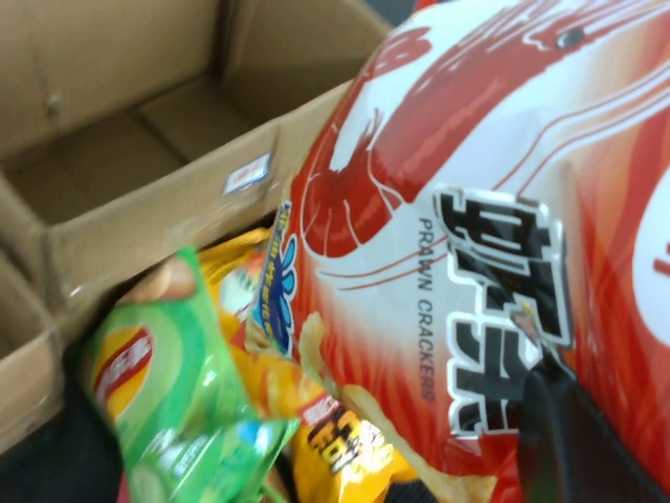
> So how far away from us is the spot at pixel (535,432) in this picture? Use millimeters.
102 millimeters
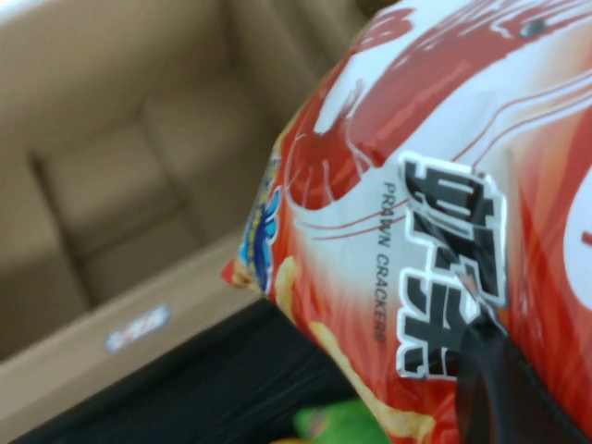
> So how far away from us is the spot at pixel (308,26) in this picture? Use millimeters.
350 millimeters
